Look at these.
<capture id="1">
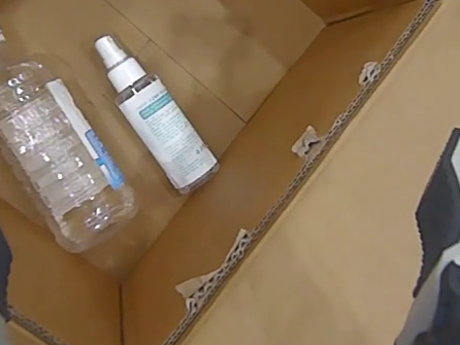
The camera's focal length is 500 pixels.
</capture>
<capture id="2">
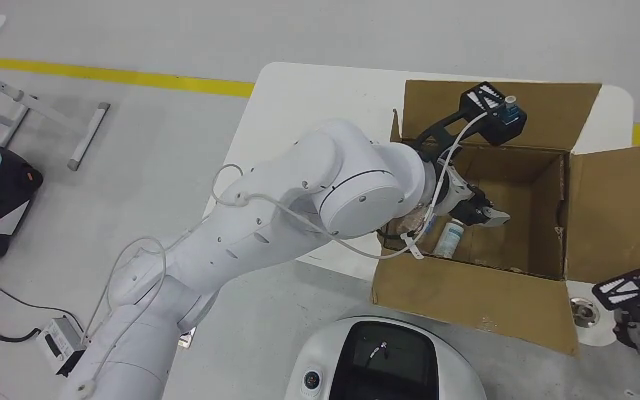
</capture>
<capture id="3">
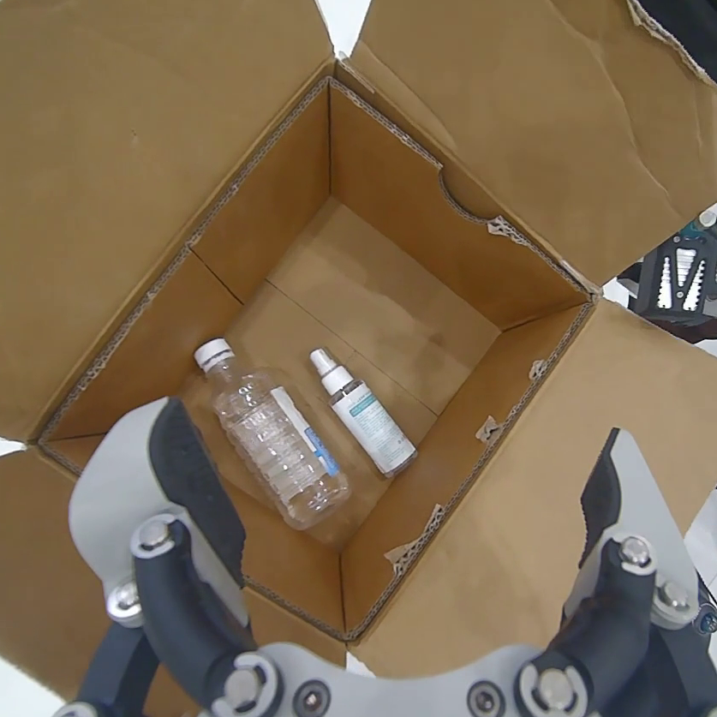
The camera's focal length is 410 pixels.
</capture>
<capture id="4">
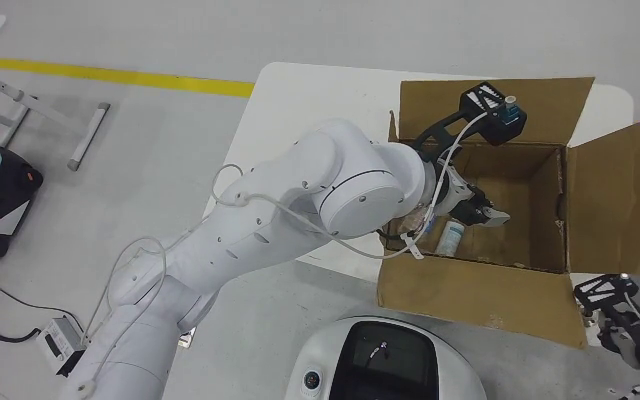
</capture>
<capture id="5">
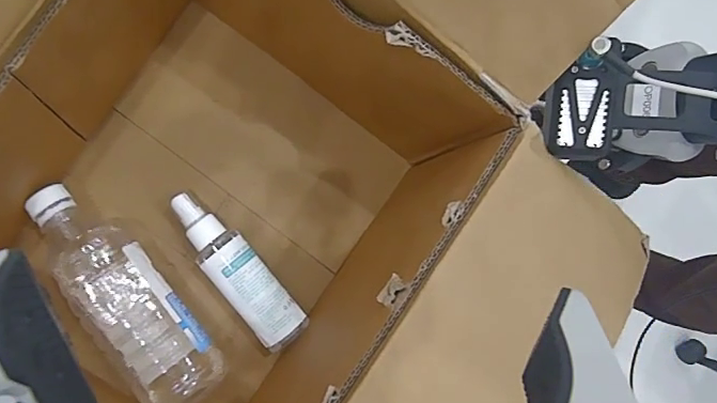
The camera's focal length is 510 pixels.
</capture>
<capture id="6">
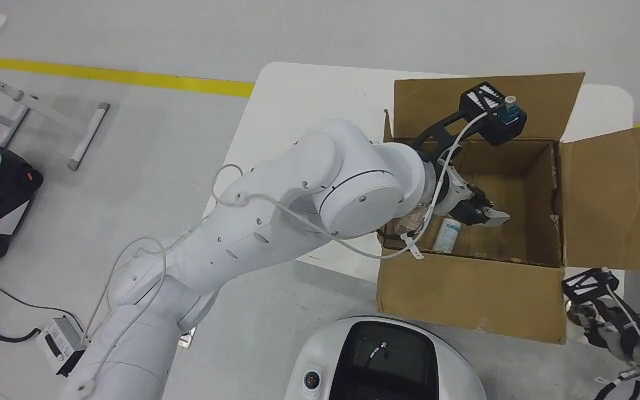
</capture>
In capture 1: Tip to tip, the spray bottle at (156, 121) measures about 14.0cm.
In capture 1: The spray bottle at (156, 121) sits 38.6cm from the camera.
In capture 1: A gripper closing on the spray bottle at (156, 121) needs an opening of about 4.0cm.
